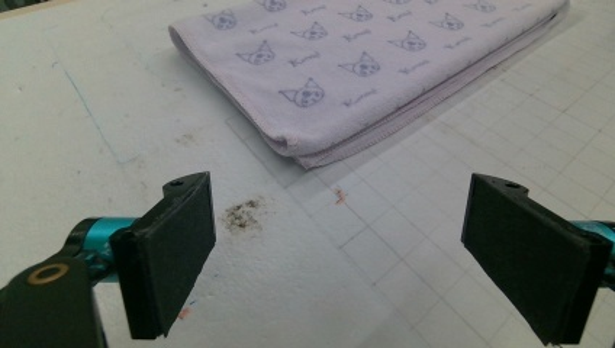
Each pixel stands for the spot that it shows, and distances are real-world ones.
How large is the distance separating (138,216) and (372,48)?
21.1 centimetres

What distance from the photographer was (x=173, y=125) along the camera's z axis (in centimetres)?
21.3

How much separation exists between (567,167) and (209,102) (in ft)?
0.795

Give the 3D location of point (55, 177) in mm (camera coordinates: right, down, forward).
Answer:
(-149, 2, 185)

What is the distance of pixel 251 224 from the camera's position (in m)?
0.167

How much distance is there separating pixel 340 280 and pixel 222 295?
5.5 cm

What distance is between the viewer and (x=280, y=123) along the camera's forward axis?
7.77 inches

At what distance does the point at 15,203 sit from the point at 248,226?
0.132 meters

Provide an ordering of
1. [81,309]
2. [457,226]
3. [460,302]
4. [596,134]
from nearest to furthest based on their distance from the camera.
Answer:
[81,309], [460,302], [457,226], [596,134]

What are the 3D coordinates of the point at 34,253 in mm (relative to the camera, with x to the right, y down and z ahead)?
(-136, 39, 156)

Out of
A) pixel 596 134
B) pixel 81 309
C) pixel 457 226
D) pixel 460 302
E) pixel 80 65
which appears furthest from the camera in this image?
pixel 80 65

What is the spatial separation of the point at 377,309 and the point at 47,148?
220 millimetres

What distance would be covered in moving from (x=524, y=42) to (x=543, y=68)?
0.120 feet

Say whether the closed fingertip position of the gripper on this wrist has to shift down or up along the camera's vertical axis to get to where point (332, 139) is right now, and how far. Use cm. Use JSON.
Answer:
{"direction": "up", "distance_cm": 2.8}

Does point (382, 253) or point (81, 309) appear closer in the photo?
point (81, 309)

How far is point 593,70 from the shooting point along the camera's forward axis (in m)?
0.262

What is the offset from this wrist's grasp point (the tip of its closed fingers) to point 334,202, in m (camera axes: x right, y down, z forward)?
(0.005, 0.008, 0.063)

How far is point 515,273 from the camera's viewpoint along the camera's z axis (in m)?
0.080

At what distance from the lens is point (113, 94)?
0.233 m

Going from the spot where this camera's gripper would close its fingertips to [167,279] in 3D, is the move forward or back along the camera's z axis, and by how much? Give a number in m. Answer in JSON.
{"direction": "back", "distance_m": 0.042}

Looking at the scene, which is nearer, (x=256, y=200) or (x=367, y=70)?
(x=256, y=200)

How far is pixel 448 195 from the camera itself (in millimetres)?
182

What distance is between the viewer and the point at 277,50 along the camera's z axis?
0.826 ft

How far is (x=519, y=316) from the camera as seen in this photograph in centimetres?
14.2

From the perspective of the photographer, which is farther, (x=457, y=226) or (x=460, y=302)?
(x=457, y=226)

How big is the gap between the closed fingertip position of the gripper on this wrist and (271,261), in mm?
61

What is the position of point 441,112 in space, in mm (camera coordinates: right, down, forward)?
(97, -45, 226)
